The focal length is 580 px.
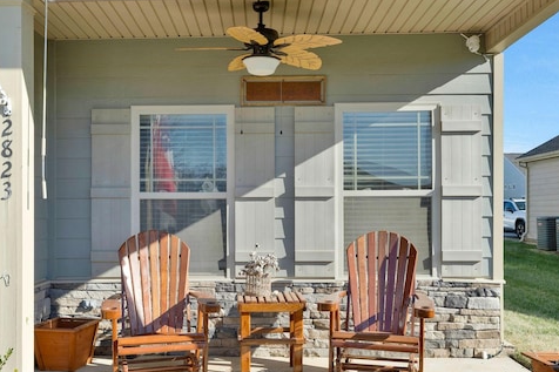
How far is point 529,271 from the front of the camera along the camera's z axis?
32.6ft

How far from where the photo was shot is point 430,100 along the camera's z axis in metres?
4.74

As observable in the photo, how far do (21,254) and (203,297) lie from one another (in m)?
1.33

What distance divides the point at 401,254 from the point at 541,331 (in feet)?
7.76

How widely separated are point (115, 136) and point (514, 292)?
577cm

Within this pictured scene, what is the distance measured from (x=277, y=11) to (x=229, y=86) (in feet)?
2.55

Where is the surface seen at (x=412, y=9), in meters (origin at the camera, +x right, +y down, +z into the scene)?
(0.93, -1.23, 4.17)

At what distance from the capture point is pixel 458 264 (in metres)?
4.70

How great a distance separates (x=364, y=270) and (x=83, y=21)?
2.74 m

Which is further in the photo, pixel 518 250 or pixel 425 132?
pixel 518 250

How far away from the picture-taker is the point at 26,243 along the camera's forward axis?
3.07 metres

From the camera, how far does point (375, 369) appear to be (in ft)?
12.8

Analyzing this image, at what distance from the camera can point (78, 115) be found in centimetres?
471

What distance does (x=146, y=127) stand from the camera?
187 inches

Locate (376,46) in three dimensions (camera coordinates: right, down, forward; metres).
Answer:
(0.77, -1.12, 4.74)

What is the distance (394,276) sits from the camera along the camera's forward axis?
13.7 feet

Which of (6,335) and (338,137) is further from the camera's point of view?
(338,137)

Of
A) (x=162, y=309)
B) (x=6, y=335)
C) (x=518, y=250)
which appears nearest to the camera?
(x=6, y=335)

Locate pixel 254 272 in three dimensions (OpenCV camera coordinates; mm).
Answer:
(-185, 635, 4223)

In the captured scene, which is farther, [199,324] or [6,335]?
[199,324]

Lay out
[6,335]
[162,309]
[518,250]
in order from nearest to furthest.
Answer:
[6,335] → [162,309] → [518,250]

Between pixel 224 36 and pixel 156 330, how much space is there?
2.37 m

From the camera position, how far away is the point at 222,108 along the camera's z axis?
4.72m
